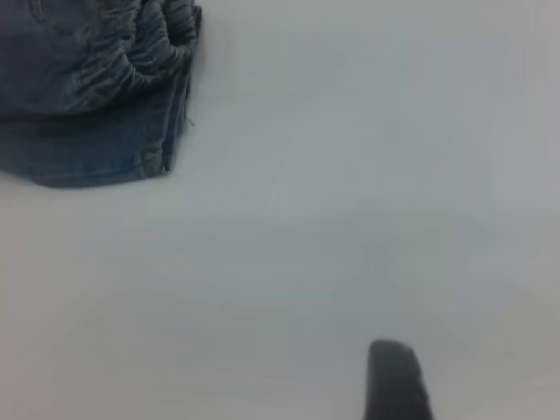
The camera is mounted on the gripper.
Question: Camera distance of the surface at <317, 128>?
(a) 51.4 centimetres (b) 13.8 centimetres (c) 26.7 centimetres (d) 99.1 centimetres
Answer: (a) 51.4 centimetres

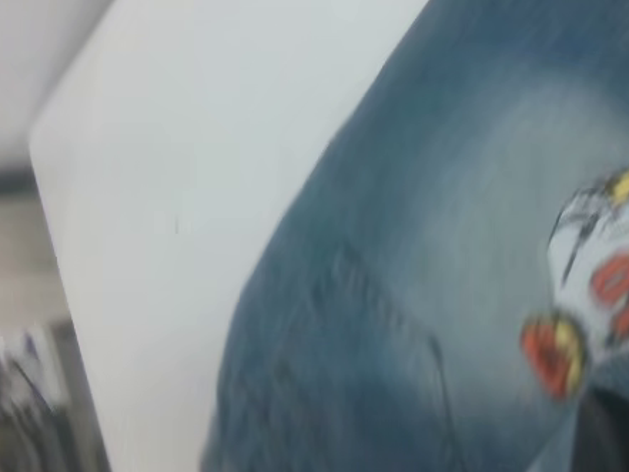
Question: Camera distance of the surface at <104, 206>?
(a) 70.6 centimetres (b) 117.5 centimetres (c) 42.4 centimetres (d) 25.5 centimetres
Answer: (a) 70.6 centimetres

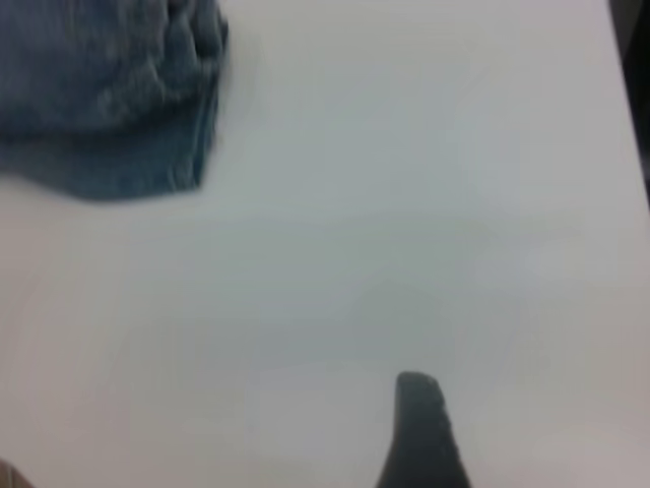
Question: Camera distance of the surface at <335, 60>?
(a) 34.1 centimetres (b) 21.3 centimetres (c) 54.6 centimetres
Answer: (c) 54.6 centimetres

